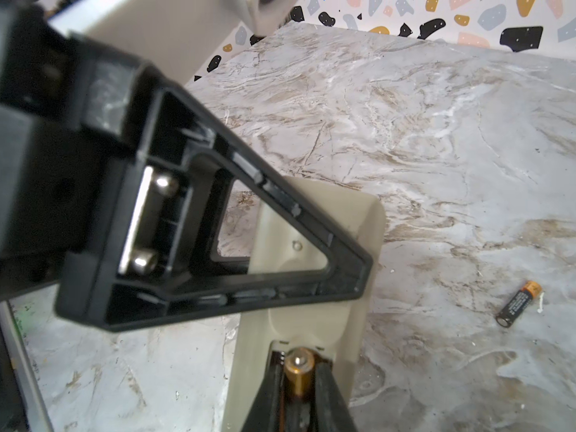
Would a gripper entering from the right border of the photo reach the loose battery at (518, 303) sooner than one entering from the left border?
yes
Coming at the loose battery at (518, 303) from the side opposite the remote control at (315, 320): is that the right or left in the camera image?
right
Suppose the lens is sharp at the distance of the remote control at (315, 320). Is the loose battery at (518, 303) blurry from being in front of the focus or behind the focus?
behind the focus
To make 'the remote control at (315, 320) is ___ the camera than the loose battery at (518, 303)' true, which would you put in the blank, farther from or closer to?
closer to
